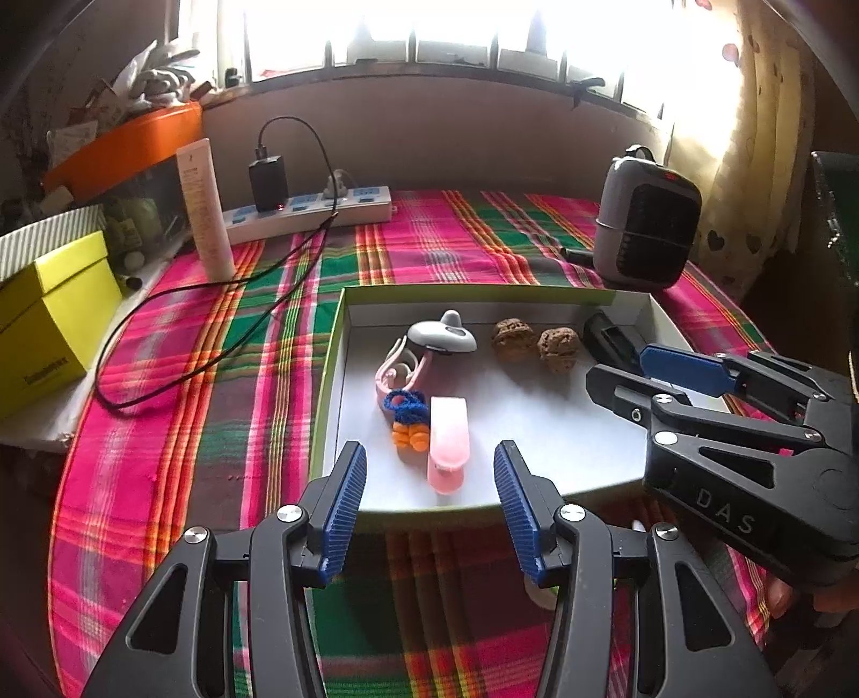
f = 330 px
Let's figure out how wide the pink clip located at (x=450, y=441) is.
1.8 centimeters.

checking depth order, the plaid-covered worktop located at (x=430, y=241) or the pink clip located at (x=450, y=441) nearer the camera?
The pink clip.

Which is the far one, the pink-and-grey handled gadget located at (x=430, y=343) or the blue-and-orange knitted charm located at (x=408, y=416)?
The pink-and-grey handled gadget.

